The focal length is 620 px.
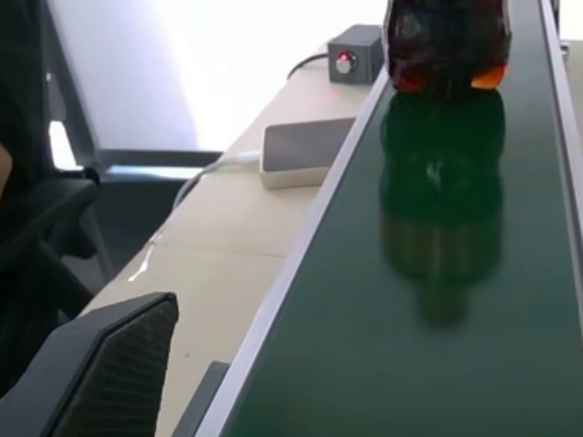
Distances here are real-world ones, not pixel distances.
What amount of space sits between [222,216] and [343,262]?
0.24m

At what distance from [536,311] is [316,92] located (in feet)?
1.58

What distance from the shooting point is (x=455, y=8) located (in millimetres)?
274

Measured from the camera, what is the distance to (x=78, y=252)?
812mm

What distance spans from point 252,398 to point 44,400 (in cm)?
9.2

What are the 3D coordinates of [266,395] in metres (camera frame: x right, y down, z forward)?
(-0.006, 0.044, 0.152)

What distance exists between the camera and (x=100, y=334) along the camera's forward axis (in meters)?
0.08

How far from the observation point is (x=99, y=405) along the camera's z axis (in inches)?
2.80

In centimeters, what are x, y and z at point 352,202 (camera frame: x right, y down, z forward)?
(2.2, -0.6, 22.1)

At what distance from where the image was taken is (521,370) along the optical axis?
143 millimetres

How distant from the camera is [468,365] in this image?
14.8cm

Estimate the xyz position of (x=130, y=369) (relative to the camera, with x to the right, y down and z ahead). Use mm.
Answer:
(-21, 20, 83)

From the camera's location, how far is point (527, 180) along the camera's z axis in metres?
0.21

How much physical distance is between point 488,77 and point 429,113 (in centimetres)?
3.8

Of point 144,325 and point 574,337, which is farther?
point 574,337

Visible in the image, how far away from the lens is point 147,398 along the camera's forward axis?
0.09 metres

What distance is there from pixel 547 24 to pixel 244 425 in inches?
15.25

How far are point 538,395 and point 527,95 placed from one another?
0.19 meters

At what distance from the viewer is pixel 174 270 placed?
0.38 m
